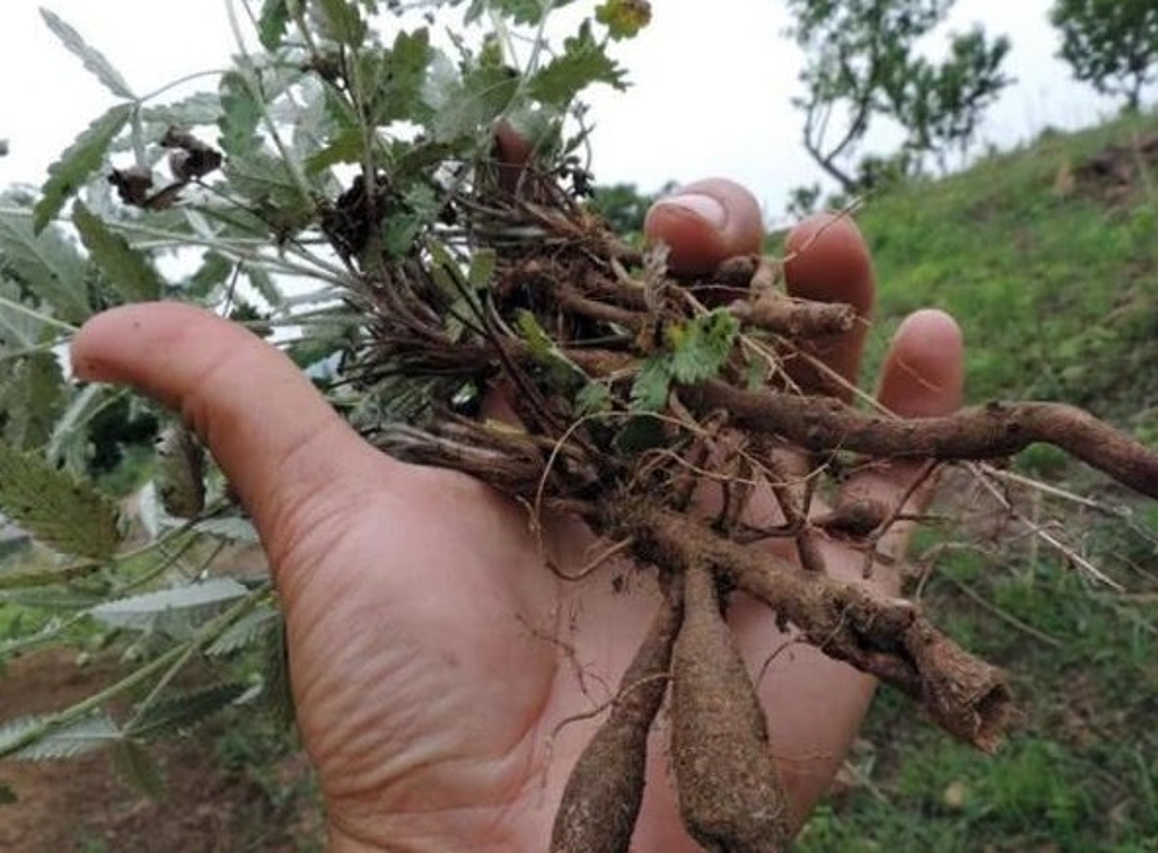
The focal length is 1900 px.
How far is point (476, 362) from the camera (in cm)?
33.8
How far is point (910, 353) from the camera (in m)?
0.378
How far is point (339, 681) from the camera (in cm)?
30.6
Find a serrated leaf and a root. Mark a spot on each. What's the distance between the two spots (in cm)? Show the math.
Serrated leaf: at (171, 607), depth ~ 33.3 cm
Root: at (849, 627), depth ~ 27.1 cm
Difference across the image ~ 11.0 cm
Depth difference = 33.3 - 27.1 = 6.2 cm
Distance = sqrt(difference across the image**2 + depth difference**2) = sqrt(11.0**2 + 6.2**2) = 12.6 cm
